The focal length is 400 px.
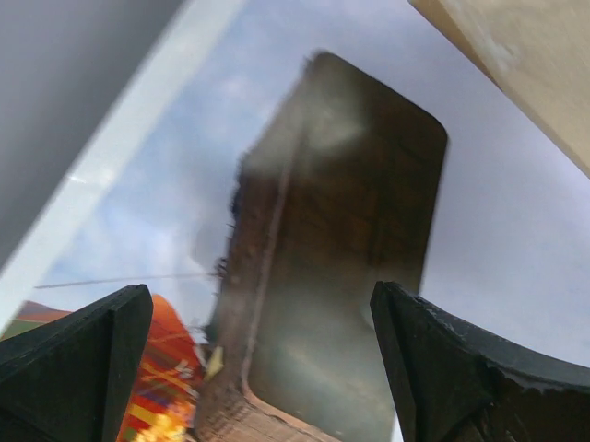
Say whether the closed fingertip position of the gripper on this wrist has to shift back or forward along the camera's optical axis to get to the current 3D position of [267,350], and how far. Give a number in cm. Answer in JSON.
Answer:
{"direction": "forward", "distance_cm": 3.2}

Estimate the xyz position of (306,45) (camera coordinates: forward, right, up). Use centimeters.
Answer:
(14.9, 0.4, 6.6)

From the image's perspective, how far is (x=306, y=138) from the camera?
0.155 metres

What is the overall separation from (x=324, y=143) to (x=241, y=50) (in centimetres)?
4.8

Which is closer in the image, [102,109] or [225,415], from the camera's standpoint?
[102,109]

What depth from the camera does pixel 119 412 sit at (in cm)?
11.8

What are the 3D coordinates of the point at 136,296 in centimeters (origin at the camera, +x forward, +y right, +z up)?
(13.1, -5.3, -2.6)

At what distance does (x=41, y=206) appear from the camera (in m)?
0.179

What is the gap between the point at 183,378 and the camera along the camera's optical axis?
0.626ft

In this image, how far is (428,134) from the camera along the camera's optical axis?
5.98 inches

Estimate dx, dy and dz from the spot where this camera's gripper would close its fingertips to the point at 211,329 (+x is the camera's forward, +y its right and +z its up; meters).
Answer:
(0.033, -0.026, -0.023)

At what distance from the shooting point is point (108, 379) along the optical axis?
109mm

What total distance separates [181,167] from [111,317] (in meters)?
0.073

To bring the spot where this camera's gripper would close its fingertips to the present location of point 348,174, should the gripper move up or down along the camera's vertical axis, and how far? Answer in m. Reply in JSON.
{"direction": "up", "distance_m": 0.045}

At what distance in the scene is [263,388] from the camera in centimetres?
18.5

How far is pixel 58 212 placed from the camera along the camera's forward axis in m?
0.177

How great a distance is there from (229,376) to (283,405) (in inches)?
1.15

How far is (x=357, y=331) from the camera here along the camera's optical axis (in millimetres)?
171

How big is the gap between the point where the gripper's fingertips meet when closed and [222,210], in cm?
4.0

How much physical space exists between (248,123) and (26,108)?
0.330ft

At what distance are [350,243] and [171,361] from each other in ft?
0.343

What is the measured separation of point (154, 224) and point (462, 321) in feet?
0.417

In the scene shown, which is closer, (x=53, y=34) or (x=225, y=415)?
(x=53, y=34)

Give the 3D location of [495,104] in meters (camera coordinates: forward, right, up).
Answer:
(0.145, 0.073, 0.042)
